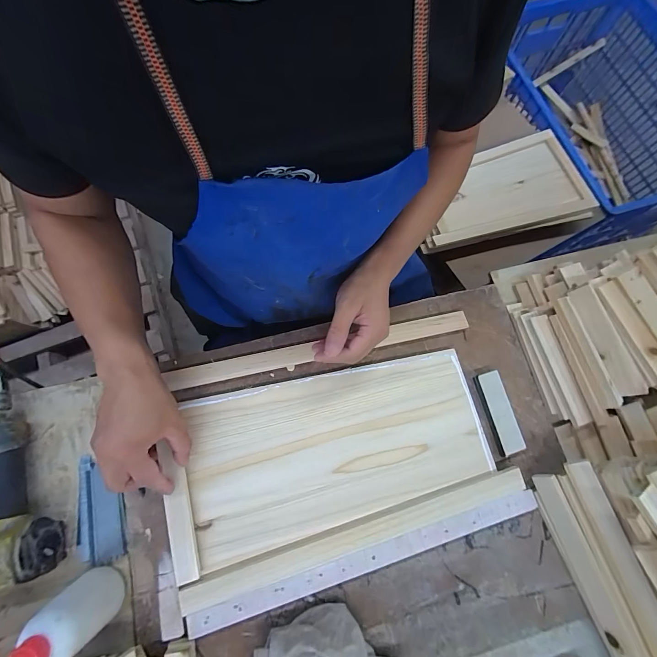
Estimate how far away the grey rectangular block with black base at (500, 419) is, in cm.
43.3
